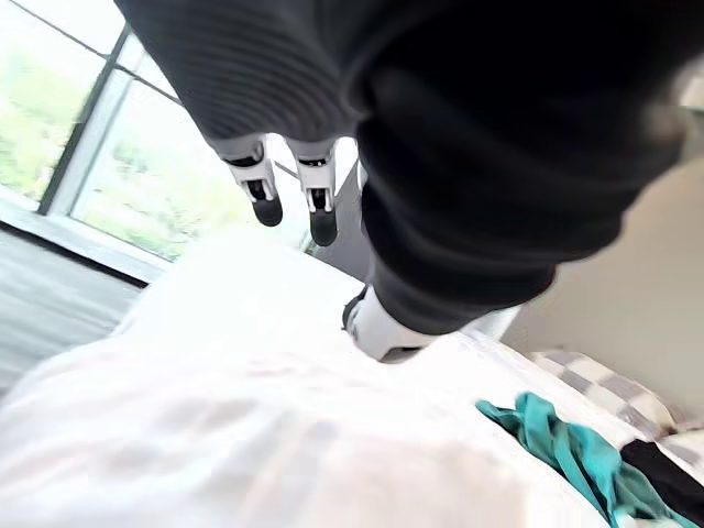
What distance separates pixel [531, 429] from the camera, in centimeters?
44.0

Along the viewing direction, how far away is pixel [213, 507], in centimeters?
15.4

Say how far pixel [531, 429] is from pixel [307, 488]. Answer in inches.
14.5

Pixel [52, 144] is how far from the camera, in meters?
1.776

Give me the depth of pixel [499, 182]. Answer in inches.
2.1

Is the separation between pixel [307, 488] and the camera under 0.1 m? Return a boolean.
false

